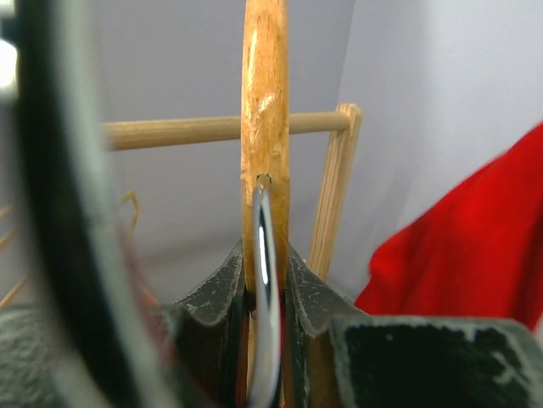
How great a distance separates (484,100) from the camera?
0.652 m

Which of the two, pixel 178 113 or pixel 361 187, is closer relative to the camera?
pixel 178 113

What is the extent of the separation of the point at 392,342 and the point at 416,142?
0.827m

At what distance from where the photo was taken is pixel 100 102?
0.590 meters

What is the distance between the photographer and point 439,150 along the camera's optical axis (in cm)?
74.0

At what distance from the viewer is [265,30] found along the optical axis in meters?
0.082

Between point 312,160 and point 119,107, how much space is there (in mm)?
543

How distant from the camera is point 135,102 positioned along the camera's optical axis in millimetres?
627

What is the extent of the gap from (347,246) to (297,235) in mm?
166

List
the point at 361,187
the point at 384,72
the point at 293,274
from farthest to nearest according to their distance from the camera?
the point at 361,187
the point at 384,72
the point at 293,274

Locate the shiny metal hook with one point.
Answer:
(265,255)

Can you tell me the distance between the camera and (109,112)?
1.994ft

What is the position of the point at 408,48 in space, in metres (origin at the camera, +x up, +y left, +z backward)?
(0.356, -0.313, -0.747)

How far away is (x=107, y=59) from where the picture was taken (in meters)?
0.570

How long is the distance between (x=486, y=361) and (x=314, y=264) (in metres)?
0.606

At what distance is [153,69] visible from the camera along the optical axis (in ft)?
2.051

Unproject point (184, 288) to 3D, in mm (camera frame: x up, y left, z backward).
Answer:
(-218, 228, -880)

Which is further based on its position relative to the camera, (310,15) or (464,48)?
(310,15)
